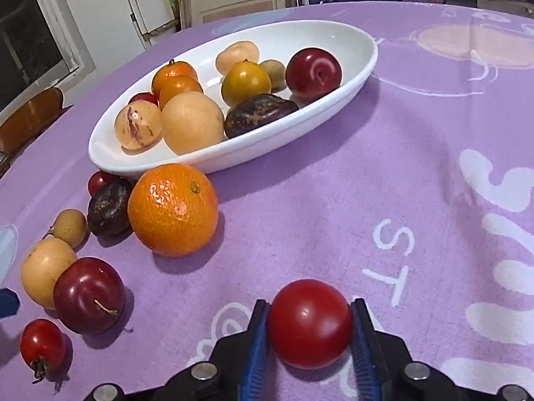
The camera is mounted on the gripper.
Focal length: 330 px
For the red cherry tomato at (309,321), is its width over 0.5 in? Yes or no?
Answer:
Yes
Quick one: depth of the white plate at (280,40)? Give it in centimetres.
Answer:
31.4
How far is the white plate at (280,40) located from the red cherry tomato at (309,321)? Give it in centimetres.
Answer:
31.6
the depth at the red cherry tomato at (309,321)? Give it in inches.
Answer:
4.2
